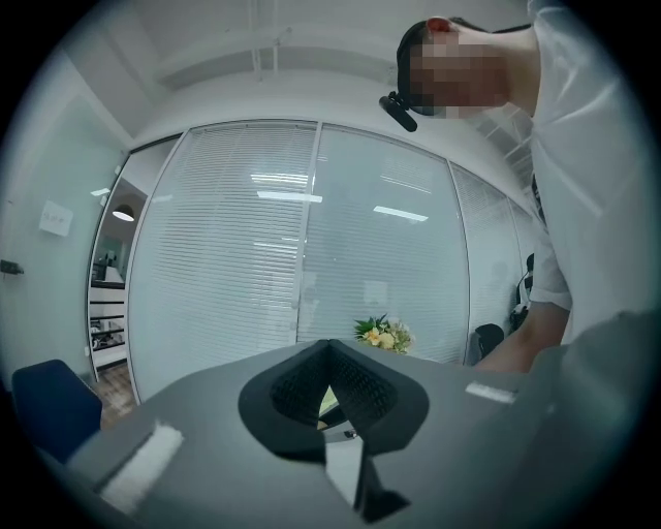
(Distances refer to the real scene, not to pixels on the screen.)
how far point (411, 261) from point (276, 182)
Roughly 33.7 inches.
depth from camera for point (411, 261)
Roughly 31.4 inches.
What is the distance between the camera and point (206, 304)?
Roughly 24.2 inches.
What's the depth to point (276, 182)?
Roughly 30.2 inches.
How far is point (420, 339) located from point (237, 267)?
Roughly 40.1 inches.
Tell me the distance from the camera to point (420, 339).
Roughly 29.1 inches.
